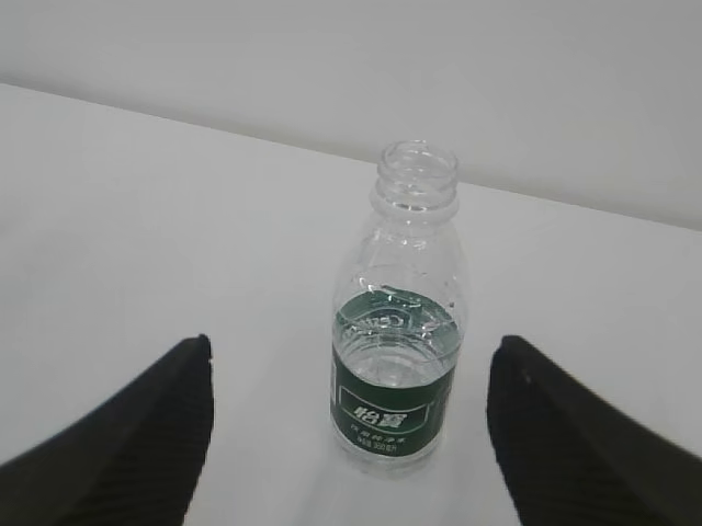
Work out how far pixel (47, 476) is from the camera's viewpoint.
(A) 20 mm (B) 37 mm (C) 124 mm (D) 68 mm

D

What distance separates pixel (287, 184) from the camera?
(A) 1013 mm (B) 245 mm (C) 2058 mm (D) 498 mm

D

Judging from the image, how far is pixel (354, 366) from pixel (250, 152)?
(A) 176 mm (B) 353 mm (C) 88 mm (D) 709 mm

B

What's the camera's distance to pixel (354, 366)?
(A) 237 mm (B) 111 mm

A

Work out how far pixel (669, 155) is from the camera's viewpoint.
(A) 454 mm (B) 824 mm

A

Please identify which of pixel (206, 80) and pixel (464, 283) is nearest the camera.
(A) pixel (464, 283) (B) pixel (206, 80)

A

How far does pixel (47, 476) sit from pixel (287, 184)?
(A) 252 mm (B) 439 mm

B

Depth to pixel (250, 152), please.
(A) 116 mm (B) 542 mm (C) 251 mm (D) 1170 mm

B

